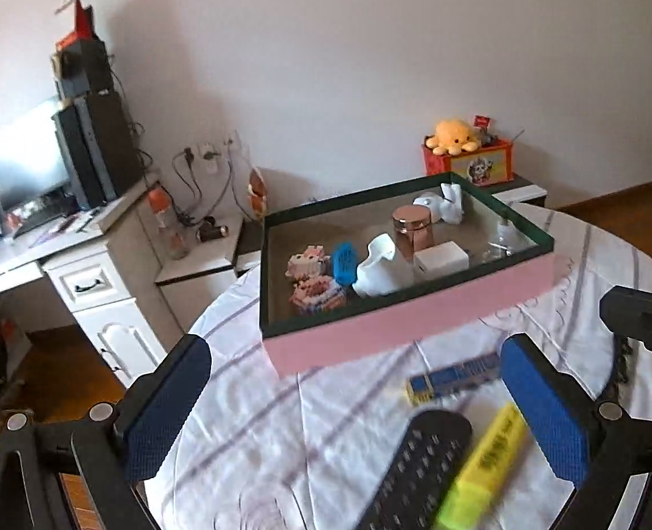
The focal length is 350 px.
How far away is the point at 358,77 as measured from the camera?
120.3cm

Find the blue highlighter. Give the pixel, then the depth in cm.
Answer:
(343,262), 37.5 cm

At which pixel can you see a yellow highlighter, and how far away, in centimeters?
[486, 463], 17.5 centimeters

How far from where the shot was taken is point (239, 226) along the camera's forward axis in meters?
1.317

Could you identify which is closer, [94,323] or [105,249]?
[105,249]

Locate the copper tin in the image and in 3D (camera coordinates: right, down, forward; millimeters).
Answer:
(411,225), at (95, -43, 379)

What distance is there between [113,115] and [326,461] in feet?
4.191

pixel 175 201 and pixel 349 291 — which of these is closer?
pixel 349 291

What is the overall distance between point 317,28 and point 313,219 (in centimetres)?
102.1

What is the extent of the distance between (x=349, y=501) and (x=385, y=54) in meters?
1.386

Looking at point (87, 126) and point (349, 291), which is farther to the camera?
point (87, 126)

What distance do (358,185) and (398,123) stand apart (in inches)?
12.00

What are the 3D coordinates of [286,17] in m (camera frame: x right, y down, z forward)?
(-0.165, -0.908, 1.060)

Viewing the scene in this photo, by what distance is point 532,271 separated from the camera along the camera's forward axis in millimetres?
286

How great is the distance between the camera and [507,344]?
100 millimetres

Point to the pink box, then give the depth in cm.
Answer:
(419, 323), 29.1 cm

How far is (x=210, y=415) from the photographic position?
269mm

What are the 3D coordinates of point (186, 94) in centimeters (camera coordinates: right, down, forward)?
(-54.7, -63.8, 115.6)

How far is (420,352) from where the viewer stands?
290mm

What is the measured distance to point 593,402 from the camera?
6.2cm

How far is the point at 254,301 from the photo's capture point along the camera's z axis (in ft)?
1.321

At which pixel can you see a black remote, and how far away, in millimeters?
(407, 493), 175 millimeters
